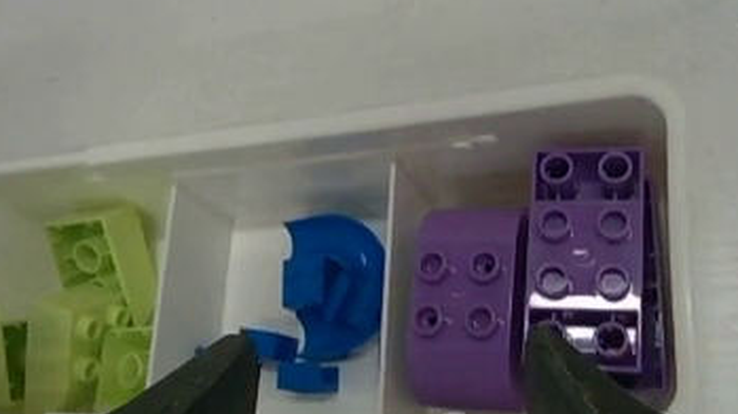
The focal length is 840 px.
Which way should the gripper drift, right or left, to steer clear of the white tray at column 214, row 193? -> right
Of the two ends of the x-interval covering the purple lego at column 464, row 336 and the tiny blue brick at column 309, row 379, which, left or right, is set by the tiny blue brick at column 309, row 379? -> left
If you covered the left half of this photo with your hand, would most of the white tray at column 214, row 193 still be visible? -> no
